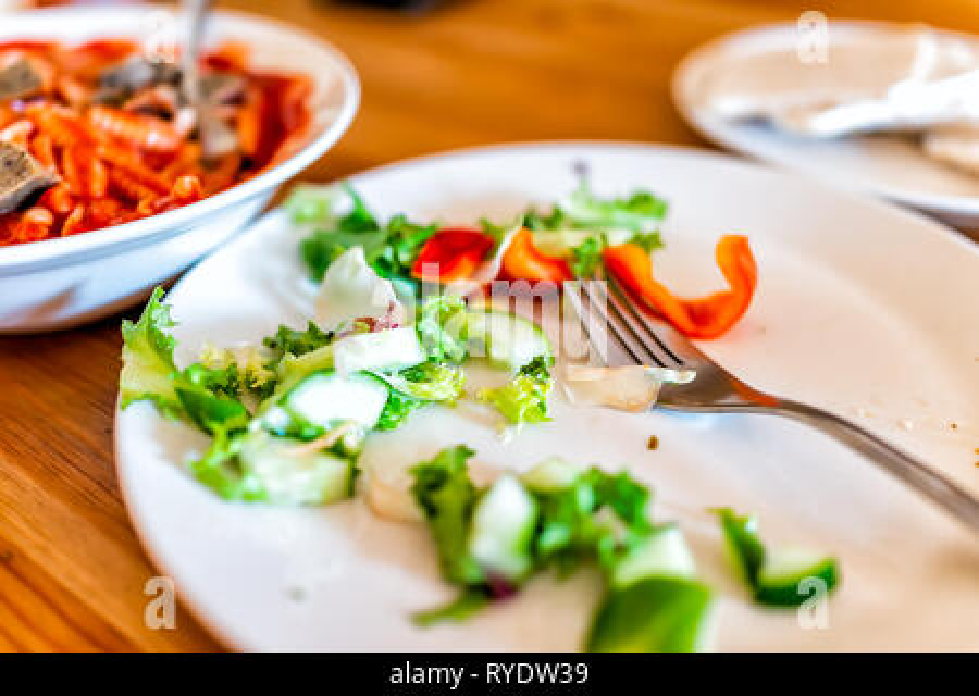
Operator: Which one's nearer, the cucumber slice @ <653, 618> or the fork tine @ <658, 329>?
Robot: The cucumber slice.
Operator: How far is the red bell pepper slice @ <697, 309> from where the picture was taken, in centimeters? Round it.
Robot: Around 44 cm.
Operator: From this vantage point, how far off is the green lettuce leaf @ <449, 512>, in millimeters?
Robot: Around 338 mm.
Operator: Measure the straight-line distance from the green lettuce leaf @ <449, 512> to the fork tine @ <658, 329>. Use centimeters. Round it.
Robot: Around 12 cm.
